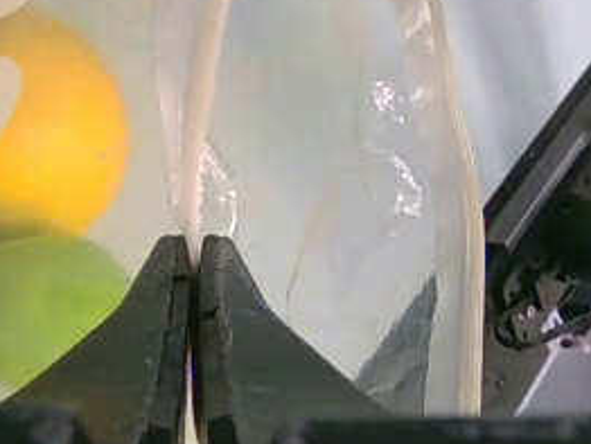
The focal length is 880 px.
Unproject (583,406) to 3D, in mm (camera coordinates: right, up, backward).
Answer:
(242, -156, -791)

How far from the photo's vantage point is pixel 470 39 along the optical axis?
0.611m

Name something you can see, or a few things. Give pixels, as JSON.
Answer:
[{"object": "pale zipper strip", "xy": [210, 34]}]

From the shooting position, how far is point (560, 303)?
725 millimetres

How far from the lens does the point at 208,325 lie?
10.7 cm

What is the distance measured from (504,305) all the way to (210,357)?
1.915 ft

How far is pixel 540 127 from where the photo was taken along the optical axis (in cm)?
70.1

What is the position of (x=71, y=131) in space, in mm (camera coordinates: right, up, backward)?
(-69, 28, -265)

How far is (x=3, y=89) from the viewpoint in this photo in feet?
0.844

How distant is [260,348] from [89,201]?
18.2 cm

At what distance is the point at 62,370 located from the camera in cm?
9.0

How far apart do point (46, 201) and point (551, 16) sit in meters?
0.536

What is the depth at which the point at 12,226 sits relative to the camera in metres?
0.256

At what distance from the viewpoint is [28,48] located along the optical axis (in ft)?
0.864
